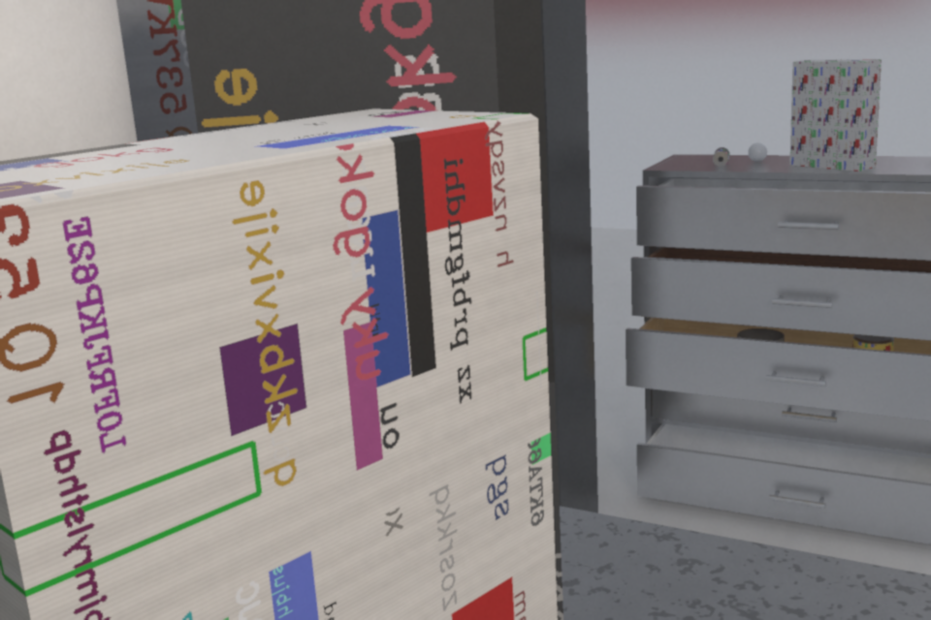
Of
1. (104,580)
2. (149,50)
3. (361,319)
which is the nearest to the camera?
(104,580)

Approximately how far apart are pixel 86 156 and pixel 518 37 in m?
0.099

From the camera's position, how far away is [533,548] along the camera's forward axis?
175 mm

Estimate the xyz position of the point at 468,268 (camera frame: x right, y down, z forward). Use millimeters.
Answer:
(1, -6, 152)

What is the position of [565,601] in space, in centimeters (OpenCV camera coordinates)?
(3.2, 9.2, 32.3)

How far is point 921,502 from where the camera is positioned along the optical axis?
6.438 ft

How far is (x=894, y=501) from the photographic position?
198.6cm

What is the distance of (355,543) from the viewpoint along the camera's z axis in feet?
0.474

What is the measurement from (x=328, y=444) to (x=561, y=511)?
25.5 centimetres

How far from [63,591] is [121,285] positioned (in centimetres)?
3.5

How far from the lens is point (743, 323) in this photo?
2006 mm

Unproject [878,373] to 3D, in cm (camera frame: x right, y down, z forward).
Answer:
(75.2, 11.6, 187.3)

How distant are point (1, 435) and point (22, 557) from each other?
0.55 inches

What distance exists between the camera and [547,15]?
1.735 metres

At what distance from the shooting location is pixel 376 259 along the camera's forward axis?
13.9 centimetres

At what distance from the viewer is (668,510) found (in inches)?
86.76

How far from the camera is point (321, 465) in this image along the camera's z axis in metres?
0.138

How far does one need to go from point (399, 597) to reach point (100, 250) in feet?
0.233

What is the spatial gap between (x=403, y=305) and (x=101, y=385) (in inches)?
1.77

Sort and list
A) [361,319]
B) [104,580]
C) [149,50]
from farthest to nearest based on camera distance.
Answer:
[149,50]
[361,319]
[104,580]

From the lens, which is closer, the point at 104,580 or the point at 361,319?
the point at 104,580

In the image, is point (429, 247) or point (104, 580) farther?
point (429, 247)

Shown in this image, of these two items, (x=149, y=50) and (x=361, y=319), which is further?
(x=149, y=50)
